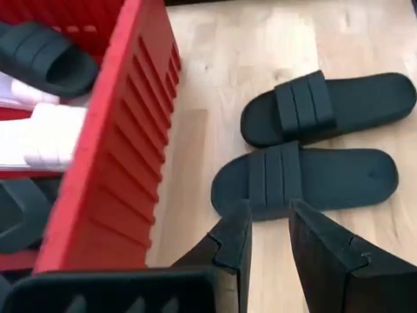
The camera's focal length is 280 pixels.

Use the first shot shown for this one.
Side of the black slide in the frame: right.
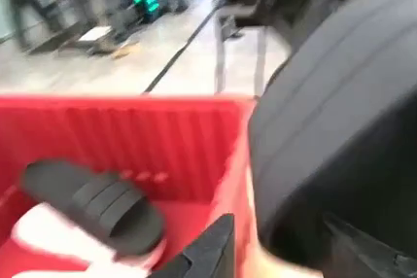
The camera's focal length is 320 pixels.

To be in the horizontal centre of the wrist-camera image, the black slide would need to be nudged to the right.
